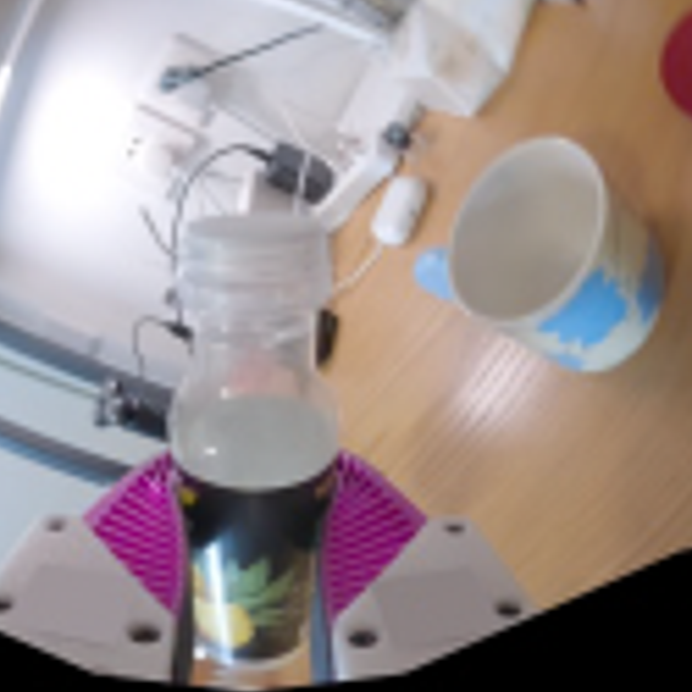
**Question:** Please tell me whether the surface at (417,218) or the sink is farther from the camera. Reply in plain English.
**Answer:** I can't spot any sink.

**Question:** Estimate depth: the white cup. Reply in plain English.
**Answer:** I'd estimate 23.0 cm.

**Question:** Roughly how far is the surface at (357,390) from the surface at (478,229) in the actual scene? Reply in plain English.
**Answer:** Approximately 19.7 cm.

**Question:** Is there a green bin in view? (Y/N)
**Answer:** N

